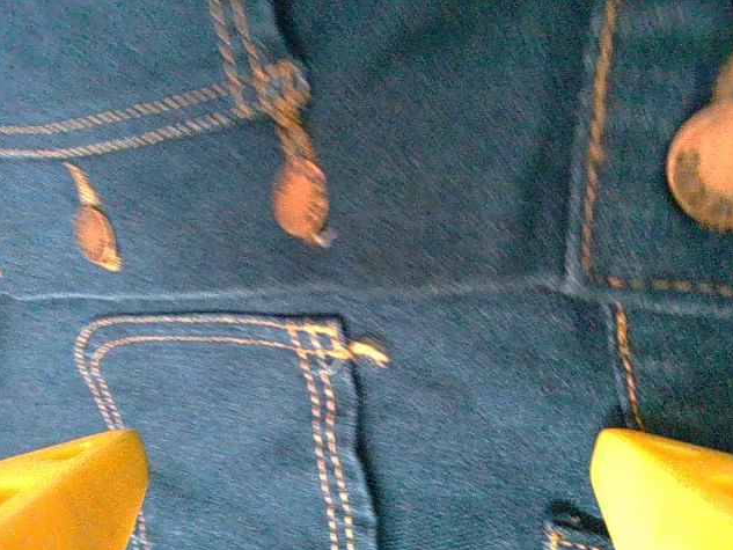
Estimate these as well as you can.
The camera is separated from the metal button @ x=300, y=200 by 107 millimeters.
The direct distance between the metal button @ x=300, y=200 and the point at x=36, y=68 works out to 92 millimeters.
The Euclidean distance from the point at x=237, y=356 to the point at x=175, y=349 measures 27 millimeters.
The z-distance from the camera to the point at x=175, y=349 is 151 millimeters.
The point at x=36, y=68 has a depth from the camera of 130 millimeters.
